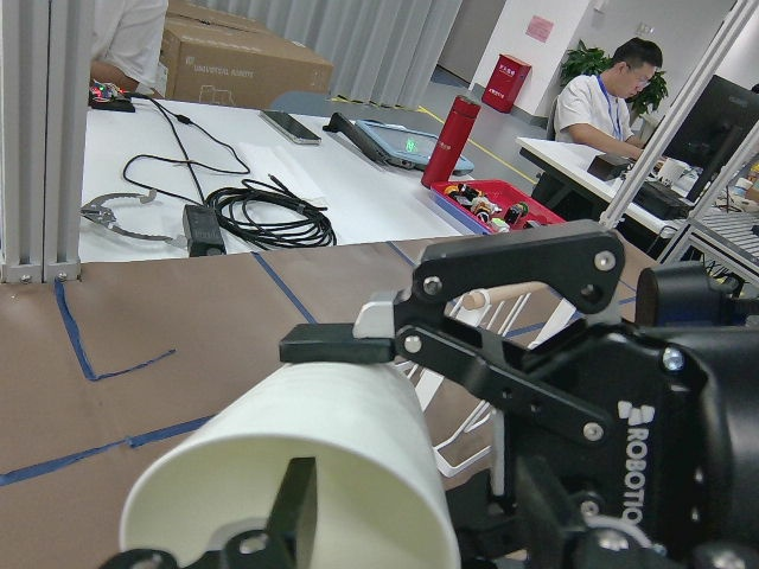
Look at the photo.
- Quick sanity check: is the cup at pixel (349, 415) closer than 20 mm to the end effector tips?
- No
